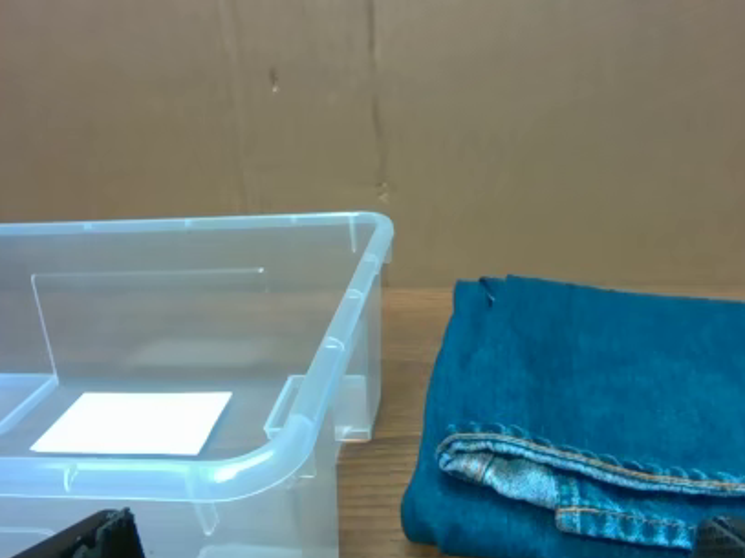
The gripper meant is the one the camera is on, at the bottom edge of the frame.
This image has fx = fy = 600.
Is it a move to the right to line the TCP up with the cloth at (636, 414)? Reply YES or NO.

YES.

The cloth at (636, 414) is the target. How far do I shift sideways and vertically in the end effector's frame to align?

Right by 126 millimetres; down by 115 millimetres.

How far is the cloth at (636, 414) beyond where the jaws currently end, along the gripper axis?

About 217 millimetres.

